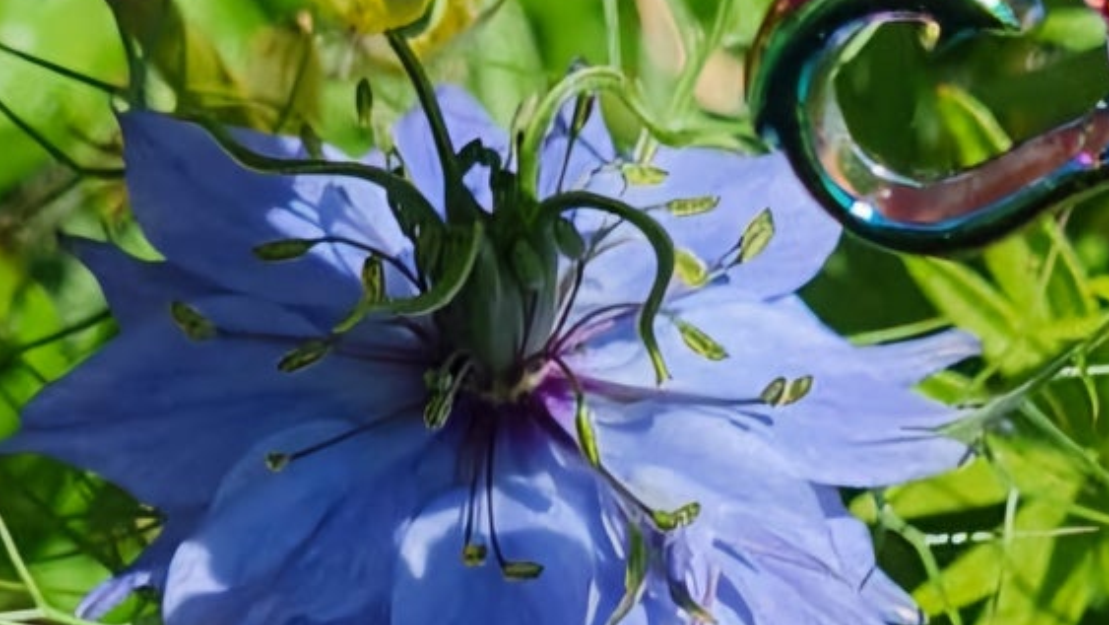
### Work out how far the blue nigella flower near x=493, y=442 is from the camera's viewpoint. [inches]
Looks like 6.7 inches.

